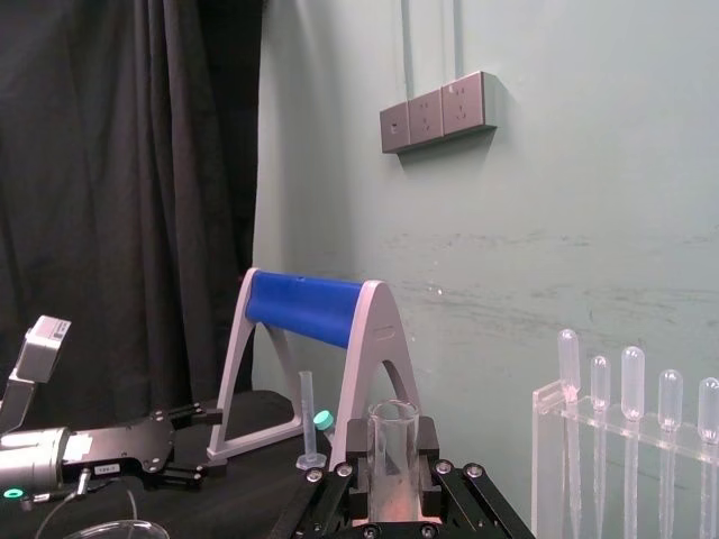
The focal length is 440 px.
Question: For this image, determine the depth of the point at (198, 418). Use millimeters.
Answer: It's 496 mm away.

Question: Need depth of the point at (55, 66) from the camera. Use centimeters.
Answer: 107.2 cm.

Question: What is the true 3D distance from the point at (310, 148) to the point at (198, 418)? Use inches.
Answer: 34.4 in or so.

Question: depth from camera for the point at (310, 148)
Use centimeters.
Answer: It's 120.5 cm away.

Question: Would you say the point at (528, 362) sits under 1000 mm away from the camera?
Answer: yep

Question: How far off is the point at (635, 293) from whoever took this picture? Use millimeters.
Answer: Somewhere near 599 mm.

